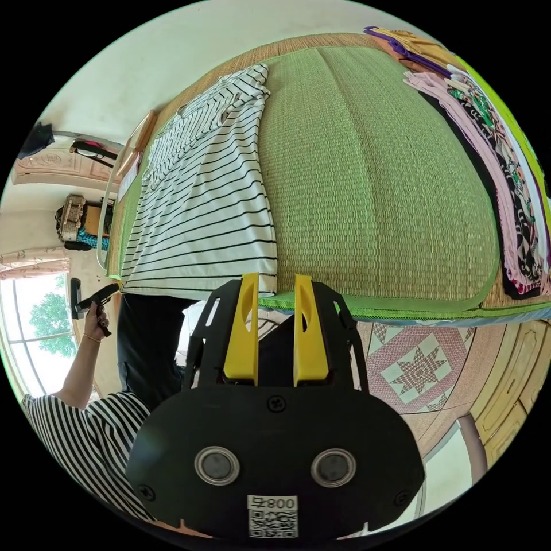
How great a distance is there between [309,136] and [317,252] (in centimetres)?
20.5

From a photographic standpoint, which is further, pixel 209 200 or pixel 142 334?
pixel 142 334

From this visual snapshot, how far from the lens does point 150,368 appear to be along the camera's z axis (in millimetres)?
328

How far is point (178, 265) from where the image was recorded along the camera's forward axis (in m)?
0.336

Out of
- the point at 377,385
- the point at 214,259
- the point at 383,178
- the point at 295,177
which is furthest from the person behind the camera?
the point at 377,385

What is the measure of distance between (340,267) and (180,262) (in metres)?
0.334

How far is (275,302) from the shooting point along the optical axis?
0.229 metres

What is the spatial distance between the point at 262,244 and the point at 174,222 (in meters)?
0.272

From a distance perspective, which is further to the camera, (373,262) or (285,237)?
(285,237)

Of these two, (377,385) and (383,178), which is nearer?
(383,178)

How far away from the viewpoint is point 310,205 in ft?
0.692

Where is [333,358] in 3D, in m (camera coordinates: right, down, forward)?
(0.024, 0.035, 0.064)

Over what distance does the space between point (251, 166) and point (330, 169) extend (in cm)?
13.5

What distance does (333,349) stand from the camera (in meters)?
0.068

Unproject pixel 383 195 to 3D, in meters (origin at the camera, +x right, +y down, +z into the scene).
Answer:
(0.137, -0.111, 0.167)

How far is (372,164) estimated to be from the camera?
16.7 cm

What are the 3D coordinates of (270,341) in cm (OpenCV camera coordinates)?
(-1.3, 9.9, 25.1)

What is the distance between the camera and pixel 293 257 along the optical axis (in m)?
0.221

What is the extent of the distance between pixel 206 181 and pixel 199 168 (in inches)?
2.25

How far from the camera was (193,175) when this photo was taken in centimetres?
31.3

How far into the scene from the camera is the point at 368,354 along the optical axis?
0.708 metres

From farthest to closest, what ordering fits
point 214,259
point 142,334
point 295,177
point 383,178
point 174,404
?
point 142,334 > point 214,259 > point 295,177 > point 383,178 > point 174,404

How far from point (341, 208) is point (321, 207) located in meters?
0.028
